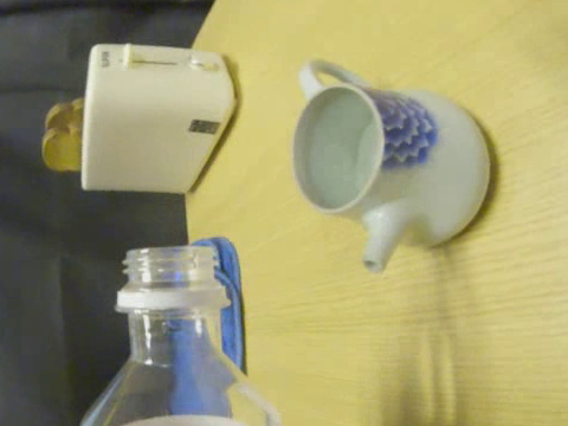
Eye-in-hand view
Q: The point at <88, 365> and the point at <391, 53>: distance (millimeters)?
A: 501 mm or so.
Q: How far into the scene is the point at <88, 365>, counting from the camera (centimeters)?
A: The point at <88, 365> sits about 39.7 cm away.
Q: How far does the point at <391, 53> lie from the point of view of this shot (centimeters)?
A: Close to 22.9 cm.
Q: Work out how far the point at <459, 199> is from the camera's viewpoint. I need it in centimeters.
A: 15.6 cm.
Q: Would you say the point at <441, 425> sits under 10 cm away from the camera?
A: no
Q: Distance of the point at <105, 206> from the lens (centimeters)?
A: I'd say 50.8 cm.
